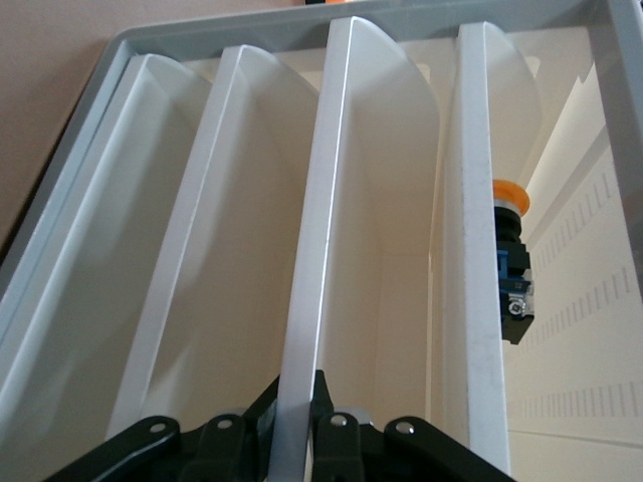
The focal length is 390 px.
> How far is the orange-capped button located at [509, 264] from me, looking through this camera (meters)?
~0.178 m
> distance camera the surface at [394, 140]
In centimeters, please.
~26.8 cm
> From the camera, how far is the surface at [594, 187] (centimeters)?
~20.7 cm
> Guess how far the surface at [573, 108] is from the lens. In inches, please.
~9.0 in
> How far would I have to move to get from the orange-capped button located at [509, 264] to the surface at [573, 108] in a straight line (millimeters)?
~121 mm
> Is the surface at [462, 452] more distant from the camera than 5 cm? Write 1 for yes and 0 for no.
1
